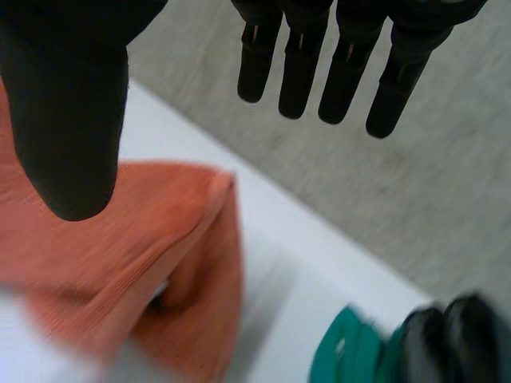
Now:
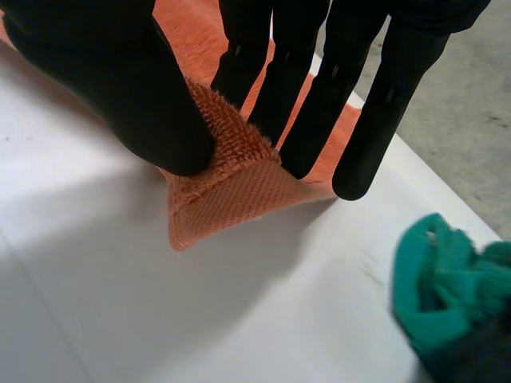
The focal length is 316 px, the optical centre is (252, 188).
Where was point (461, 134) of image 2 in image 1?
[364, 204]
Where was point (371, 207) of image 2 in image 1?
[281, 334]
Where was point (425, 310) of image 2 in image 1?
out of view
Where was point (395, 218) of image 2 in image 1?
[307, 333]
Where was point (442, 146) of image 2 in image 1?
[351, 216]
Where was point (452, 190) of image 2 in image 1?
[369, 253]
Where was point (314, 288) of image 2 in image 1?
out of view
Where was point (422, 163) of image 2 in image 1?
[338, 236]
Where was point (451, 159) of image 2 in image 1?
[361, 226]
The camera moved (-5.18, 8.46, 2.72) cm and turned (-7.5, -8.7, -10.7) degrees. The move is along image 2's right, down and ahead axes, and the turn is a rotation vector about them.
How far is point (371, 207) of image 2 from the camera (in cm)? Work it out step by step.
Same point in image 1: (281, 334)
Lens distortion: small
Without the rotation = (281, 334) rotated by (7.5, 8.7, 10.7) degrees = (304, 296)
Shift in y = 296 - 207 = 89 px
Pixels from centre = 296 - 188 = 108 px
Depth = (focal length × move down - pixels from centre × move ahead) / shift = (316 × 8.46 - 108 × 2.72) / 89 = (2673.36 - 293.76) / 89 = 2379.6 / 89 = 26.7 cm
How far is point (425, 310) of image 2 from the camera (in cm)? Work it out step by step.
Same point in image 1: out of view, so can't triangulate
Depth by eye ≈ 18.5 cm
